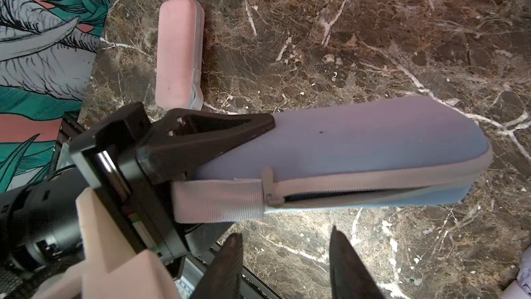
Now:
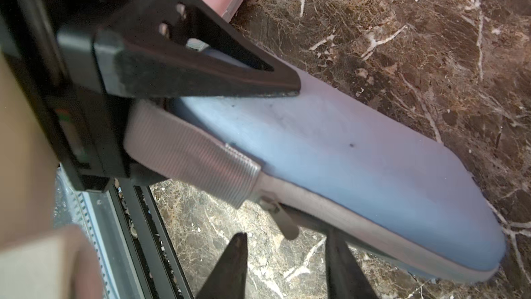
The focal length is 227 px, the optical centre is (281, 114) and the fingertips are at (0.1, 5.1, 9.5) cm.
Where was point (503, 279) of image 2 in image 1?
[515, 173]
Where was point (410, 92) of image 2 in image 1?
[377, 54]
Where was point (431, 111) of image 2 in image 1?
[401, 61]
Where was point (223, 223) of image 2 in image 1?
[277, 236]
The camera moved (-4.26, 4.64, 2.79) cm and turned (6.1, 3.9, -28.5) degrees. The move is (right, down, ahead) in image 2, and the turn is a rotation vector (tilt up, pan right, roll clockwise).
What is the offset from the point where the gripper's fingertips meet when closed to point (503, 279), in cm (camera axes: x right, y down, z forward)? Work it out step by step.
Match in image 1: (515, 173)
Lens distortion: small
With the camera's turn undone = (515, 173) rotated by (-6.1, -3.9, 28.5) degrees = (437, 297)
Disparity in x = 437 - 503 = -66 px
Pixels from centre = 437 - 281 = 156 px
Depth = (focal length × move right - pixels from centre × move ahead) / disparity = (227 × (-4.26) - 156 × 2.79) / (-66) = (-967.02 - 435.24) / (-66) = -1402.26 / (-66) = 21.2 cm
Right of the camera ≈ 20.8 cm
Down from the camera ≈ 14.4 cm
Offset = (right, down, depth) - fingertips = (20.8, 14.4, 21.2) - (0.1, 5.1, 9.5) = (20.7, 9.3, 11.7) cm
Between the fingers? no
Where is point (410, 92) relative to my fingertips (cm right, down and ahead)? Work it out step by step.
Match in image 1: (377, 54)
Lens distortion: small, but non-square pixels can throw off triangulation
Depth ≈ 28.2 cm
Right of the camera = (x - centre x) × depth / focal length = (410 - 281) × 28.2 / 227 = 16.0 cm
Down from the camera = (y - centre y) × depth / focal length = (92 - 114) × 28.2 / 227 = -2.7 cm
Offset = (right, down, depth) - fingertips = (16.0, -2.7, 28.2) - (0.1, 5.1, 9.5) = (15.9, -7.8, 18.7) cm
Between the fingers? no
